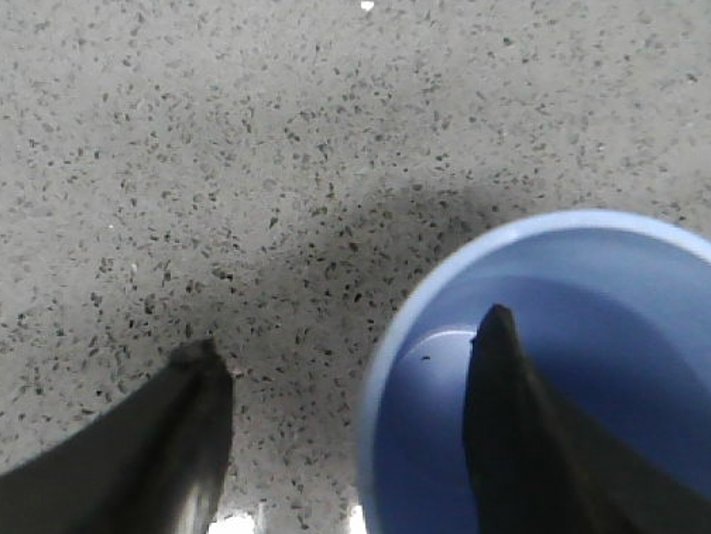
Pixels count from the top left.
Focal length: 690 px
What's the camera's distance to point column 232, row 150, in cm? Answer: 22.2 cm
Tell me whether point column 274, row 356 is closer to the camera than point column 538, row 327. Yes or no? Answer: no
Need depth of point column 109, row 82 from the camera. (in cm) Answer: 22.3 cm
